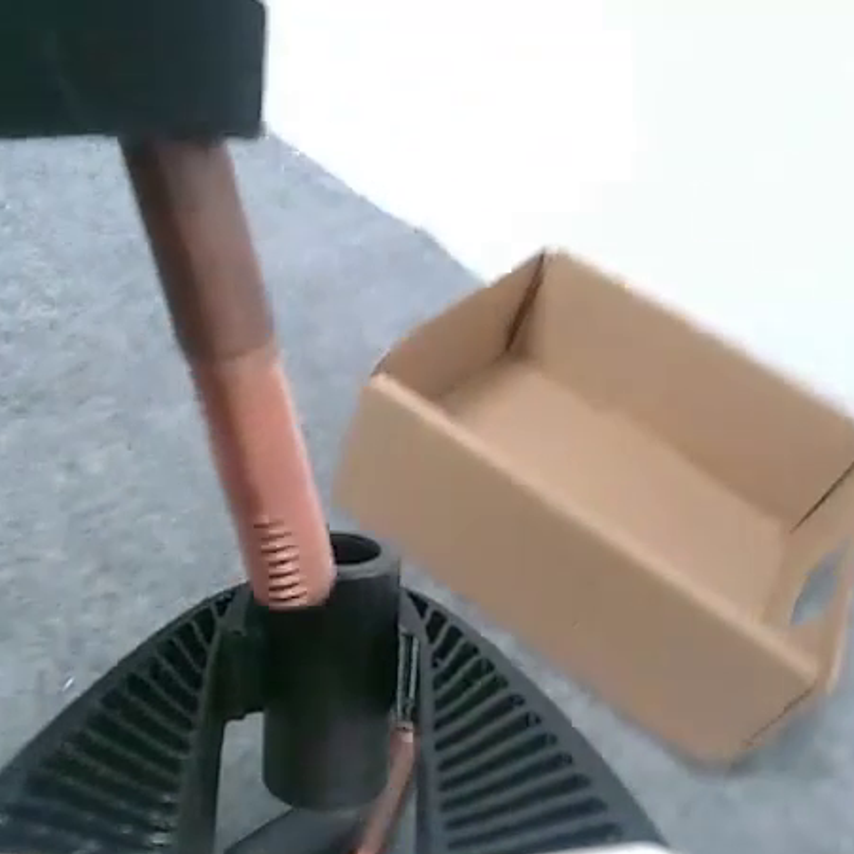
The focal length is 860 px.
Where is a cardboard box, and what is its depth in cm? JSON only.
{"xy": [589, 464], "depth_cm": 43.3}
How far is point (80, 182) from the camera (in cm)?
47.9
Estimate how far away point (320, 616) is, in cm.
11.8
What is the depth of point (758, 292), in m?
0.46
